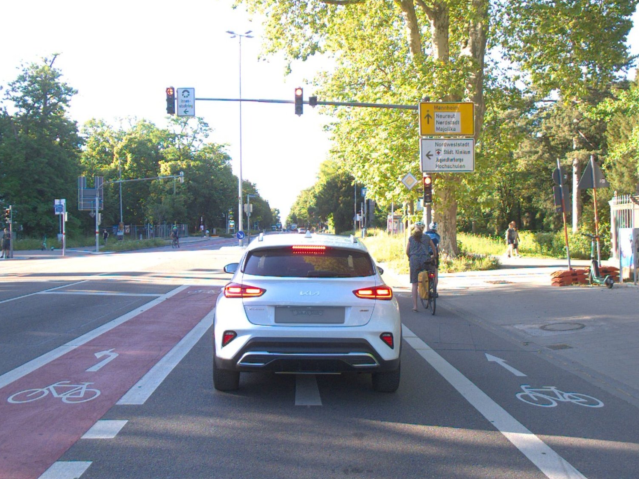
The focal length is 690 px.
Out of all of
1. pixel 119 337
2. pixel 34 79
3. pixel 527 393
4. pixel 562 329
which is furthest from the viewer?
pixel 34 79

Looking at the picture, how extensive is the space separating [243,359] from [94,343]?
4.05 meters

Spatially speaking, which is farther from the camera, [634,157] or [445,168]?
[445,168]

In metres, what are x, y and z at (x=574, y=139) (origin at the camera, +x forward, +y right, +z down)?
(74.04, 27.39, -10.22)

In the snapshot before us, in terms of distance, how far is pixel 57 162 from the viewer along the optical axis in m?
62.7

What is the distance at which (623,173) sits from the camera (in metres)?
49.0

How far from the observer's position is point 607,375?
7.68 metres

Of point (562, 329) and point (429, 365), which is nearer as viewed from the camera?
point (429, 365)

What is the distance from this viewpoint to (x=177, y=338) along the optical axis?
992cm

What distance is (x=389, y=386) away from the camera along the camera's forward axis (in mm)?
6561

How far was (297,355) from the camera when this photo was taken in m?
6.03

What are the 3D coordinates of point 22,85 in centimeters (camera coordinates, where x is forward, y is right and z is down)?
(6279, -2709, -1338)

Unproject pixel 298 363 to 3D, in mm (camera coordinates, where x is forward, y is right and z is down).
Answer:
(6043, -182, 1034)

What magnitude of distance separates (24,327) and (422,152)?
1437 cm

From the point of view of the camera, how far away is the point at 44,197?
65078 mm

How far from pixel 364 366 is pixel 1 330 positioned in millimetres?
6801

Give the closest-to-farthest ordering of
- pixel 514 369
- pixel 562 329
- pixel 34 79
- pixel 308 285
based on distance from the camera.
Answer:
pixel 308 285 → pixel 514 369 → pixel 562 329 → pixel 34 79

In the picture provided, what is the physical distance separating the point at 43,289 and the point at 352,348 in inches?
541

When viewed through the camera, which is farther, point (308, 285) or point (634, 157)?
point (634, 157)

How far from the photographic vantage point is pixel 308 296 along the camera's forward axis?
20.0 feet

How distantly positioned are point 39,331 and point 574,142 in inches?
2832

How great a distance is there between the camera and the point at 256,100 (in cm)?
2256

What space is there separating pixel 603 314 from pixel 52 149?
59.3 meters
